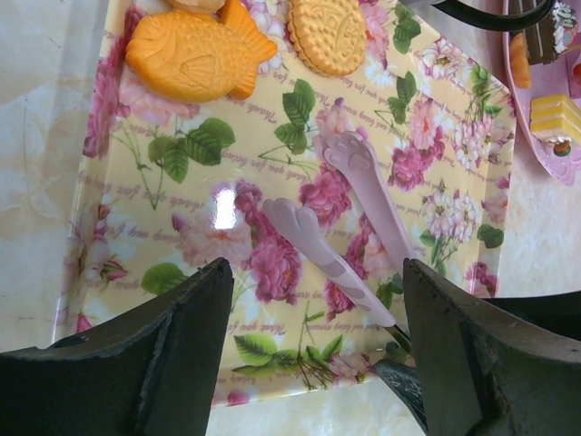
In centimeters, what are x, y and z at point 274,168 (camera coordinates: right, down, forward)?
(-0.7, -2.3, 18.8)

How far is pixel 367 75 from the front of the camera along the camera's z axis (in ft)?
0.73

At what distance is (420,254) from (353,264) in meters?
0.06

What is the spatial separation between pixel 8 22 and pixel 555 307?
268mm

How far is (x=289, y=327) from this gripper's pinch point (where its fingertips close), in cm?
6.3

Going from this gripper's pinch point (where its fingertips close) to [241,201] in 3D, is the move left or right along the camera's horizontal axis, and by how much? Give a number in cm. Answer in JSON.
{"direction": "left", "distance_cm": 3.2}

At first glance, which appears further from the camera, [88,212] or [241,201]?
[241,201]

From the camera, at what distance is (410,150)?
248 mm

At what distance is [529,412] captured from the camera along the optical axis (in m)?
0.06

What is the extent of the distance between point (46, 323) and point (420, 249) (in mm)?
209

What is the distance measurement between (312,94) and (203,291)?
12.5 centimetres

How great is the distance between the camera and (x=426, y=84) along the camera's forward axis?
257mm

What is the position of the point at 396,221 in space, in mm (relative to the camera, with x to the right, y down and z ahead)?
(62, 2, 224)

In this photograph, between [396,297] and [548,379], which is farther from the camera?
[396,297]

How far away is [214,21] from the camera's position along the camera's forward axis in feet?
0.50

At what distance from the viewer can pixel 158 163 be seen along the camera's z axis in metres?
0.16

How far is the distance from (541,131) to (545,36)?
3.20 inches

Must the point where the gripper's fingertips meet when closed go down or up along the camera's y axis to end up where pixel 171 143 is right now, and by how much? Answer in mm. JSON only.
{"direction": "up", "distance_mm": 49}

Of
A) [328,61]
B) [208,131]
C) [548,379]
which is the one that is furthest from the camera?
[328,61]

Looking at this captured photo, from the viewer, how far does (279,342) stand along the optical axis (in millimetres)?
197

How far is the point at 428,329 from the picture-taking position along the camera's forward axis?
0.11 metres

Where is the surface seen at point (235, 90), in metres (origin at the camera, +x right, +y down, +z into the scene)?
(-0.022, -0.052, 0.161)

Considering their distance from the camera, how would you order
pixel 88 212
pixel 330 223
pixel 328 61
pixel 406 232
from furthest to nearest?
pixel 406 232 → pixel 330 223 → pixel 328 61 → pixel 88 212

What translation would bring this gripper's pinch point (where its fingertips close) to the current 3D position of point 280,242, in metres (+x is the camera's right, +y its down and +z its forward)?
(-0.015, -0.008, 0.044)

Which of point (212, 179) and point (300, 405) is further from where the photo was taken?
point (300, 405)

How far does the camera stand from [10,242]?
0.442 ft

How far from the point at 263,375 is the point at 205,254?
0.213 ft
